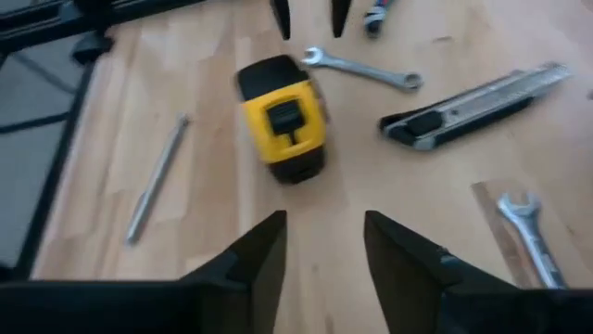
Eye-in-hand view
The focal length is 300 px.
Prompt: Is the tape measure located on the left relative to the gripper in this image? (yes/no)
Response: Yes.

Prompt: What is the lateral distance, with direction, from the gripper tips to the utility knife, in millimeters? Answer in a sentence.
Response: The lateral offset of the utility knife from the gripper fingertips is 128 millimetres to the right.

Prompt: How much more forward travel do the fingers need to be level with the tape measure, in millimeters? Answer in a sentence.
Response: The approach depth from the fingertips to the tape measure is about 95 millimetres.

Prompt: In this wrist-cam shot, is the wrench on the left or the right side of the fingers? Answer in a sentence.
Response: Relative to the end effector, the wrench falls on the right.

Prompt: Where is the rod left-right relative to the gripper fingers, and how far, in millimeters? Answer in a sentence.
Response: Lining my fingers up with the rod takes a sideways move of 138 millimetres to the left.

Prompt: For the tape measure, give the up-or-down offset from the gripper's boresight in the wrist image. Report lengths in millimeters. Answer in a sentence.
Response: For the arm to point straight at the tape measure, its up/down shift in the gripper's own frame is 18 millimetres up.

